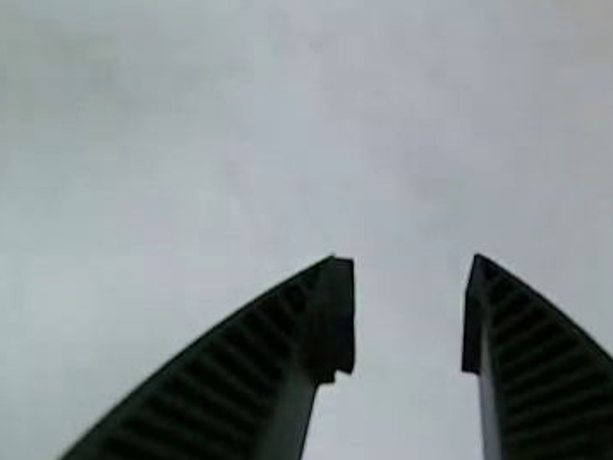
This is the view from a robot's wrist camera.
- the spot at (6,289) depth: 0.227m.
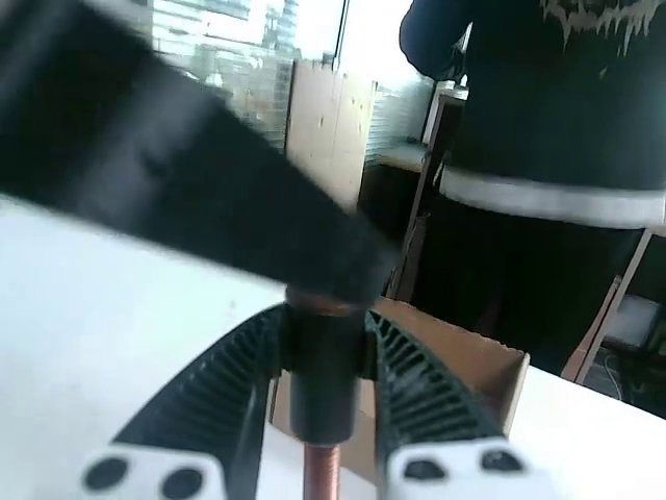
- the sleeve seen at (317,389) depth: 0.129m.
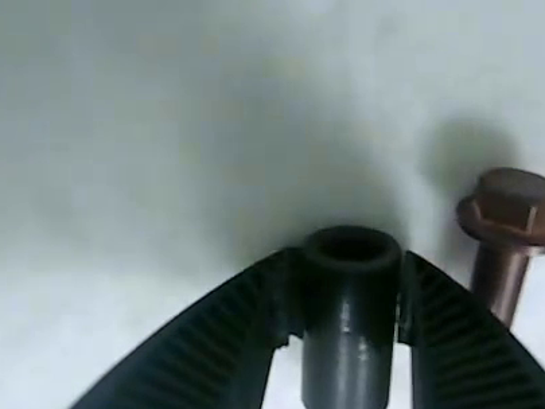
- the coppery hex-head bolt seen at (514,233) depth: 0.116m.
